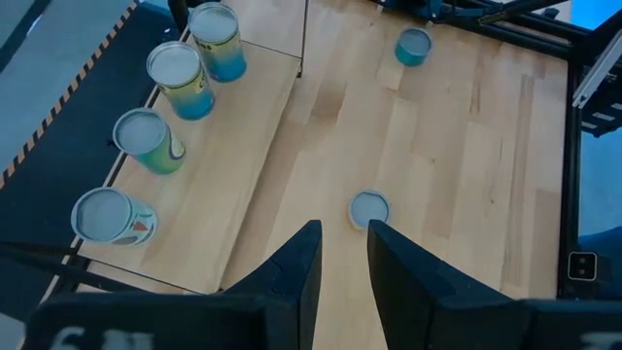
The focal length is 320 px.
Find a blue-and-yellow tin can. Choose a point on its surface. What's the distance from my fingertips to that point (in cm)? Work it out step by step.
Where the fingertips would meet: at (343, 233), depth ≈ 11.0 cm
Blue-and-yellow tin can: at (176, 69), depth ≈ 41.1 cm
Forward = object depth - fingertip depth = 41.1 - 11.0 = 30.1 cm
Right of the fingertips ≈ -19.1 cm
Down from the fingertips ≈ -16.2 cm
Distance = √(forward² + right² + down²) = √(30.1² + (-19.1)² + (-16.2)²) = 39.2 cm
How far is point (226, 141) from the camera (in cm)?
49.0
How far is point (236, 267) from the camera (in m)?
0.479
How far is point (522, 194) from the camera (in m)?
0.552
